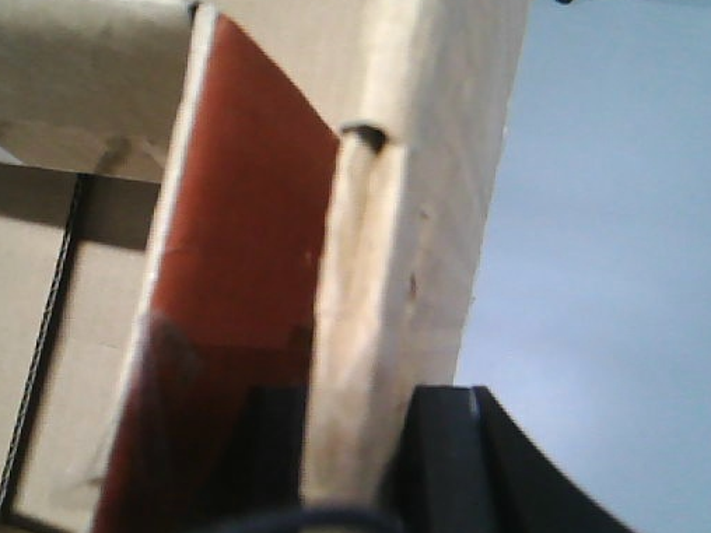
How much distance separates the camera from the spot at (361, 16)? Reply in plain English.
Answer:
It's about 24.8 centimetres away.
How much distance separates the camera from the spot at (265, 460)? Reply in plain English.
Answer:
It's about 9.1 centimetres away.
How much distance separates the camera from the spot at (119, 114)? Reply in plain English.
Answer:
It's about 20.2 centimetres away.
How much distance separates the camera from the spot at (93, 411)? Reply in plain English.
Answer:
It's about 26.4 centimetres away.
